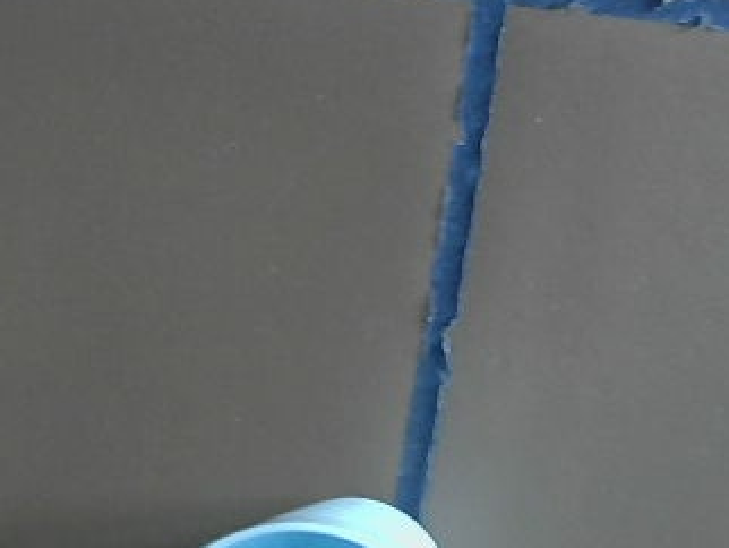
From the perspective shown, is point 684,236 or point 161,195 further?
point 161,195

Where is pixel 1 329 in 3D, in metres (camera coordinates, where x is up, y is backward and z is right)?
(-0.017, -0.323, -0.110)

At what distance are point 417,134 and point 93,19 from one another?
0.342ft

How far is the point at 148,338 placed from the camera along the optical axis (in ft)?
1.038

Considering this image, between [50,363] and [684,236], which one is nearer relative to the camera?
[684,236]

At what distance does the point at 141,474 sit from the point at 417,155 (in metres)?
0.125

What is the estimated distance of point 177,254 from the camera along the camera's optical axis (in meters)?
0.316

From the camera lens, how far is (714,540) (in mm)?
294

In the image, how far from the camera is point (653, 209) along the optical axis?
0.297 meters

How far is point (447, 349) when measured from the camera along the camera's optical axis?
304 millimetres

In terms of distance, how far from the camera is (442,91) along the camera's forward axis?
306 mm

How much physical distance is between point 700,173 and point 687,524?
10.1cm

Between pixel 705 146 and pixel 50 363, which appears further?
pixel 50 363

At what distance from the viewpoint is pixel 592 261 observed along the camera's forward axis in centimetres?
30.0

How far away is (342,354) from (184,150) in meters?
0.077

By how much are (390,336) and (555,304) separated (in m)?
0.049

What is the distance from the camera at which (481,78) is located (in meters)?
0.304

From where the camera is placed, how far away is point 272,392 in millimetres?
311

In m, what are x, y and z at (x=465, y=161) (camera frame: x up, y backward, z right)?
(0.033, -0.305, 0.029)

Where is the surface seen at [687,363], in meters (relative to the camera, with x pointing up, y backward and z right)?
(-0.026, -0.296, 0.092)

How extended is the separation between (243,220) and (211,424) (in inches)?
2.41
